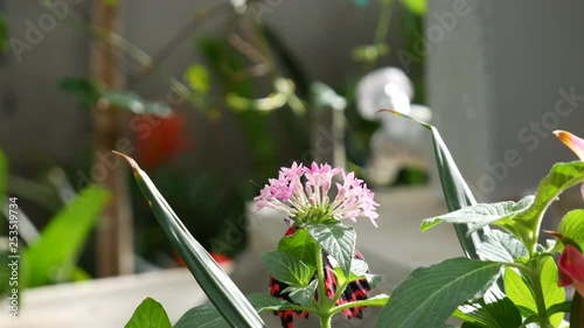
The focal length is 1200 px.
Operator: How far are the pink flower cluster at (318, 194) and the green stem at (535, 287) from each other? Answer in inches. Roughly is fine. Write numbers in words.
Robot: Five inches
